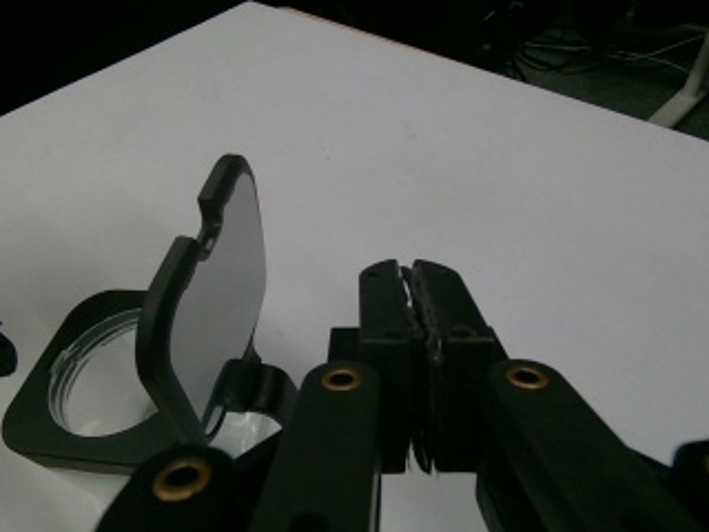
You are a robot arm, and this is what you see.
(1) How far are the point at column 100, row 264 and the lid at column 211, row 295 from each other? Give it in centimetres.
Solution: The distance is about 25.3 cm.
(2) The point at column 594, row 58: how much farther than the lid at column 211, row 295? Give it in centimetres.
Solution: About 159.7 cm further away.
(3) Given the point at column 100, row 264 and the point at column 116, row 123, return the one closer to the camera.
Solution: The point at column 100, row 264, by the look of it.
